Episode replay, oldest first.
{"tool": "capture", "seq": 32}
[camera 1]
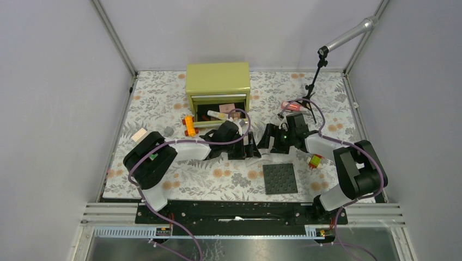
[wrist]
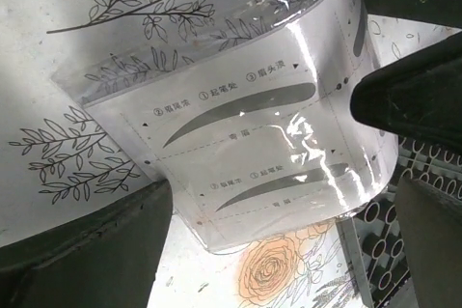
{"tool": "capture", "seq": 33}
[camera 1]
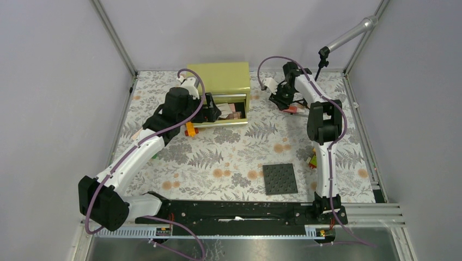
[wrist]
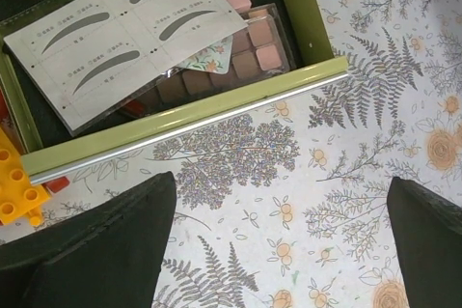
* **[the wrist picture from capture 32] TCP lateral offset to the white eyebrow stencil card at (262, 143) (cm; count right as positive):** -0.6
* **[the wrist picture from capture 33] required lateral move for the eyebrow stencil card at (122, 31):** left
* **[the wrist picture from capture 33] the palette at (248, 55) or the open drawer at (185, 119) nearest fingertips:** open drawer
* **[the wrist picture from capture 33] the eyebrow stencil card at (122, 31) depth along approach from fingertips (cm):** 16.5
